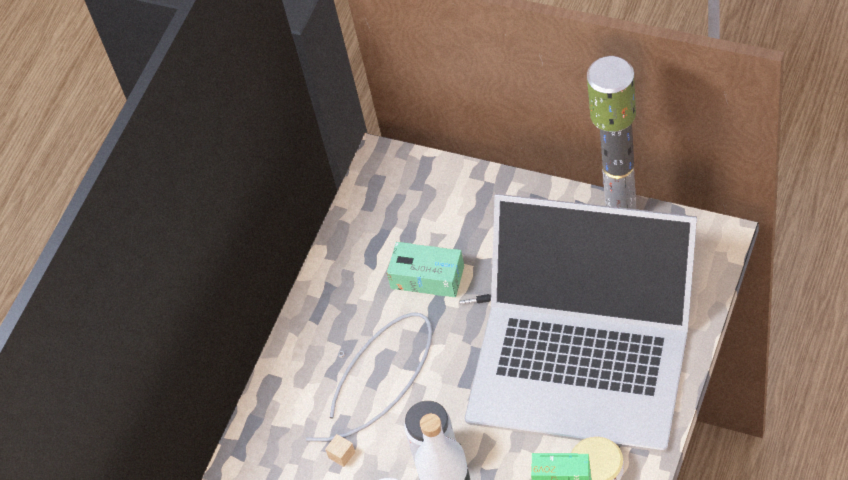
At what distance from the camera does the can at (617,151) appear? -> 3.04 m.
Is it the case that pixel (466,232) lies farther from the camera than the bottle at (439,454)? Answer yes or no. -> Yes.
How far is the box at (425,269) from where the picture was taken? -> It's about 3.15 m away.
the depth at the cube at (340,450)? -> Maybe 3.00 m.
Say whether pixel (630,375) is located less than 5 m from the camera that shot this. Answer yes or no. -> Yes.
